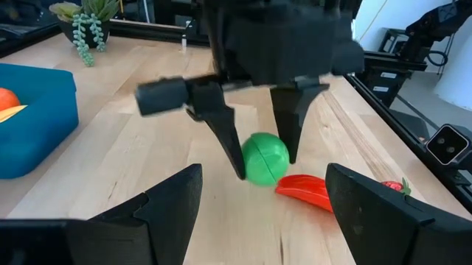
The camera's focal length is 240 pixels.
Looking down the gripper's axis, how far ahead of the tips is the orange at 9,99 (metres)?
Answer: approximately 0.179 metres
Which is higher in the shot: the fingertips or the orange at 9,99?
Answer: the orange at 9,99
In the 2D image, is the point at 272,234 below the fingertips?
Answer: yes
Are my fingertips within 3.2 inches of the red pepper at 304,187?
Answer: no
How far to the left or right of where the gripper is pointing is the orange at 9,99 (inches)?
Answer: left: 11.1 inches
